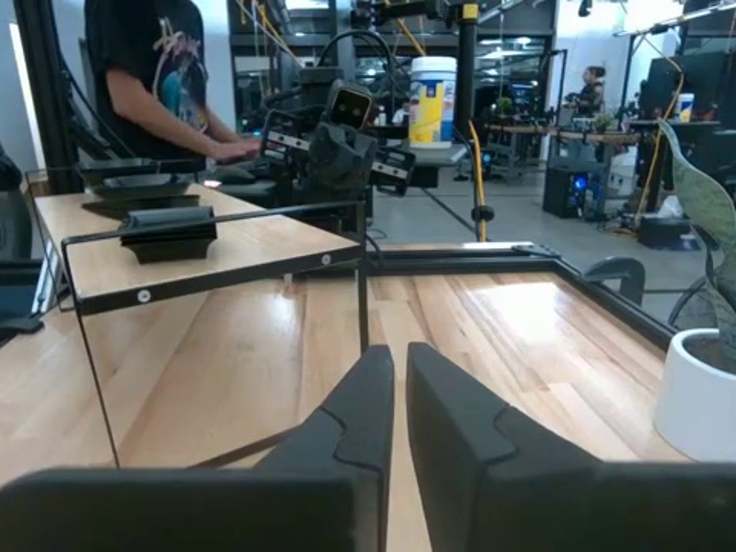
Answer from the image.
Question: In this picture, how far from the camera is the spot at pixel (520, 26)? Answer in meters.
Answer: 4.68

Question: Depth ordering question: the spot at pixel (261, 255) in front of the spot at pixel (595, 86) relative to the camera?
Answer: yes

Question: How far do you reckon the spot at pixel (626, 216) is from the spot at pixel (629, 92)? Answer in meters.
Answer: 1.08

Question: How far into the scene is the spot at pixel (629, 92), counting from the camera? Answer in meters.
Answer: 4.37

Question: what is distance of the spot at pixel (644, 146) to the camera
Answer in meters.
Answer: 4.54

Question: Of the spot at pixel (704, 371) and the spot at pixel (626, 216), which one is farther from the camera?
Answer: spot at pixel (626, 216)

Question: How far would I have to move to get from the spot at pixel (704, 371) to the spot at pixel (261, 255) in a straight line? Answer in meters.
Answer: 0.33

